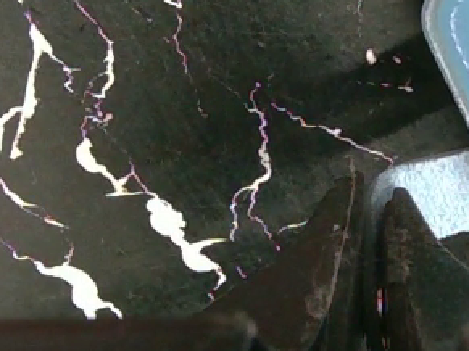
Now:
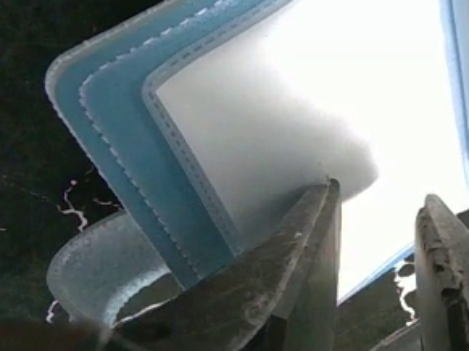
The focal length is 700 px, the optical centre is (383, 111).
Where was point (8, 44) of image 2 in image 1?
out of view
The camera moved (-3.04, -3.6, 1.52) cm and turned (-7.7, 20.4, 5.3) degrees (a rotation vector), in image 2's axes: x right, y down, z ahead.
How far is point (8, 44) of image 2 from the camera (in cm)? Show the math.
Match in image 1: out of view, so can't triangulate
Depth by eye ≈ 11.0 cm
